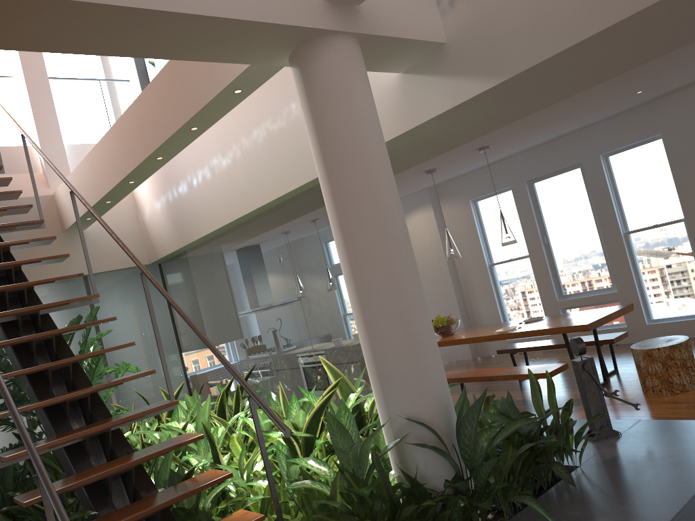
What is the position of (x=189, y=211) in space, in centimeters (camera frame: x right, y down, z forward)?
(-141, -44, 539)

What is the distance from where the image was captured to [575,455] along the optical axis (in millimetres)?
3148

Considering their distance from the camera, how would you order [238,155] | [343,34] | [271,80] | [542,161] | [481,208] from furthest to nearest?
1. [481,208]
2. [542,161]
3. [238,155]
4. [271,80]
5. [343,34]

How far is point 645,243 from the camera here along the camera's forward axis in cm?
718

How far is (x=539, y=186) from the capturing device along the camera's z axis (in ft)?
26.6

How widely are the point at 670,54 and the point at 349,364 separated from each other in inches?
122

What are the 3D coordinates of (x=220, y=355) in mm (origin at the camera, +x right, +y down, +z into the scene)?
(-543, 407, 2566)

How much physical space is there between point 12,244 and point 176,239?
1853 mm

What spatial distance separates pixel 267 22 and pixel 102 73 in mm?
6365

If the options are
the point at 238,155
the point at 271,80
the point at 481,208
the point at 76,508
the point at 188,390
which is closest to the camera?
the point at 76,508

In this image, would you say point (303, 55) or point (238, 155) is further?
point (238, 155)

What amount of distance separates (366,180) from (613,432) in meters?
2.02

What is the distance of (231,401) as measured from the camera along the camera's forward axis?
503 centimetres

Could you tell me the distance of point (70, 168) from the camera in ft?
20.2

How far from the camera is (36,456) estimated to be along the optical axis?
76.2 inches

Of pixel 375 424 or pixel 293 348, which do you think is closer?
pixel 375 424

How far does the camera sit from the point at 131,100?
7.88 metres

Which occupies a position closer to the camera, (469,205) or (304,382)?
(304,382)

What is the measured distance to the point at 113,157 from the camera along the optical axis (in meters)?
4.53

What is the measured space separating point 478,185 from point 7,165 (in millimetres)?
5968

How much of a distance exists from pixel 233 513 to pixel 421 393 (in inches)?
38.1

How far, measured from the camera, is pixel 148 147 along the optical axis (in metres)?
4.03

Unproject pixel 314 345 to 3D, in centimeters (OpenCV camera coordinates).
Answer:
(-25, 64, 453)
